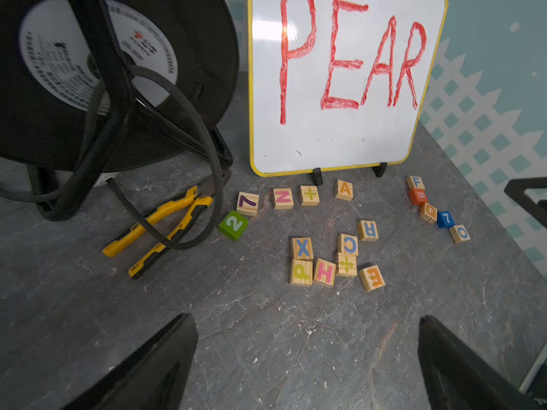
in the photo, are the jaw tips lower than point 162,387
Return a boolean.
False.
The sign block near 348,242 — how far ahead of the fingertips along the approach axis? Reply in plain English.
The axial distance from the jaws to the sign block near 348,242 is 0.231 m.
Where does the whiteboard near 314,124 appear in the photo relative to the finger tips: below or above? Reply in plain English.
The whiteboard near 314,124 appears above the finger tips in the photo.
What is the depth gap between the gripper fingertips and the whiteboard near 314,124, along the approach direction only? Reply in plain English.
Looking down the gripper's axis, the fingertips are behind the whiteboard by 0.310 m.
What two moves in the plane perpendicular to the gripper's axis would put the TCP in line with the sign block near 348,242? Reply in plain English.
To line the gripper up with the sign block near 348,242 in its own frame, it should move 0.069 m right and 0.132 m down.
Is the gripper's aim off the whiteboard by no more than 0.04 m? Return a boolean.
true
